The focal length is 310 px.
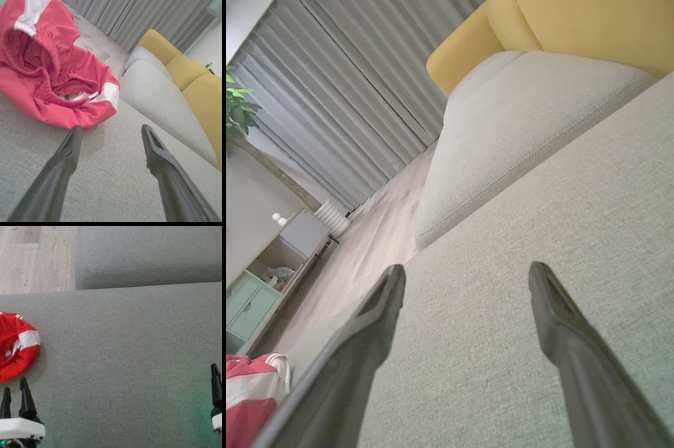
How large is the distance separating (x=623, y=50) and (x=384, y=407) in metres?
0.783

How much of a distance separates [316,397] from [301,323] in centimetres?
232.6

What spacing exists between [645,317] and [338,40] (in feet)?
12.774

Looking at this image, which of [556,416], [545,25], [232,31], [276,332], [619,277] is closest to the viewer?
[556,416]

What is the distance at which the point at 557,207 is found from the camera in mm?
288

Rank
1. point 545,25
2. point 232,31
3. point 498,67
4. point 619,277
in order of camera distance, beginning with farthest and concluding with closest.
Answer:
point 232,31 → point 498,67 → point 545,25 → point 619,277

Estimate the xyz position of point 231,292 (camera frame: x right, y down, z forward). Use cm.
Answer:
(-147.0, 45.9, 206.5)

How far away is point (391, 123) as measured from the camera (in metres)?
3.655

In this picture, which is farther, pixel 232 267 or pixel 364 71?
pixel 364 71

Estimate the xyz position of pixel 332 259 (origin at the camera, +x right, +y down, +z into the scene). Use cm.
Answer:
(-108.4, 33.3, 285.3)

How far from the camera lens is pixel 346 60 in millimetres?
3382

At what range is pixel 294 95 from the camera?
357.0 centimetres

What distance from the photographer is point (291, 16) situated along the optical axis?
3226 millimetres

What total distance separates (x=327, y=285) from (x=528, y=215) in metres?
2.290

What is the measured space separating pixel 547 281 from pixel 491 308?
0.159 metres

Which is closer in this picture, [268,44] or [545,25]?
[545,25]

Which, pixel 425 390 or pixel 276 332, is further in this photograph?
pixel 276 332

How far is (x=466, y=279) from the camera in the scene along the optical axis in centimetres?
30.0

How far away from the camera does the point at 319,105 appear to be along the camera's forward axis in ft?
11.846

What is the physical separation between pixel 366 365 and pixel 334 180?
13.864 ft

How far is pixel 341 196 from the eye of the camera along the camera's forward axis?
4091 millimetres

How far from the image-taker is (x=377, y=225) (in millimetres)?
2553

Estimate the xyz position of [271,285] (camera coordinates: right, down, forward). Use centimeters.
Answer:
(-142.8, 49.3, 247.1)
